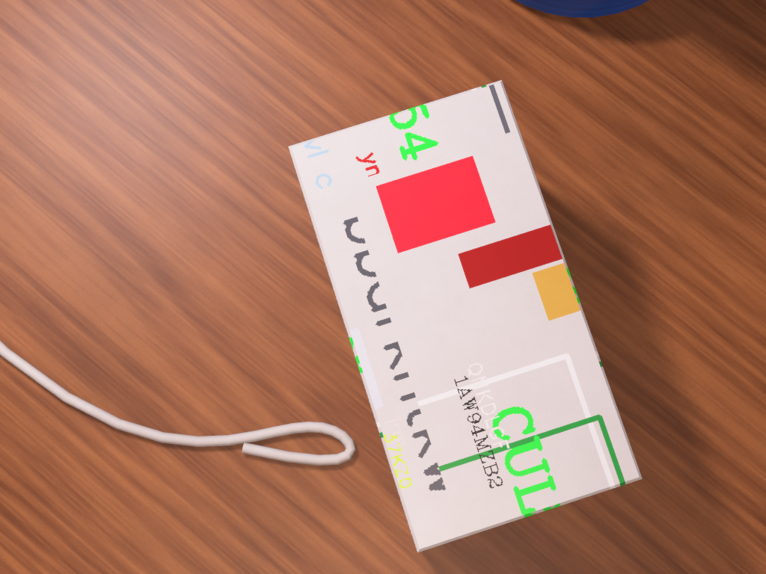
Q: What's the depth to the box near x=462, y=316? A rough figure will do.
A: Measured from the camera, the box near x=462, y=316 is 0.35 m away.
Q: Compared with the spot at x=512, y=328, is the spot at x=17, y=300 farther from the camera? (yes/no)
A: Yes.
Q: From the spot at x=557, y=299, how far is the spot at x=446, y=304? A rough figure will do.
A: Measured point to point, the spot at x=557, y=299 and the spot at x=446, y=304 are 0.03 m apart.
Q: Which has the larger distance to the camera, the spot at x=218, y=339 or the spot at x=557, y=299?
A: From the camera's viewpoint, the farther of the spot at x=218, y=339 and the spot at x=557, y=299 is the spot at x=218, y=339.
Q: Estimate depth: the spot at x=446, y=304. A rough figure will do.
A: Seen from the camera, the spot at x=446, y=304 lies at a depth of 0.35 m.
Q: What distance is the spot at x=482, y=158 from the camera at? A rough figure will do.
A: Seen from the camera, the spot at x=482, y=158 lies at a depth of 0.36 m.
Q: Depth to the spot at x=541, y=279, please. A rough figure will do.
A: The distance from the camera to the spot at x=541, y=279 is 0.35 m.
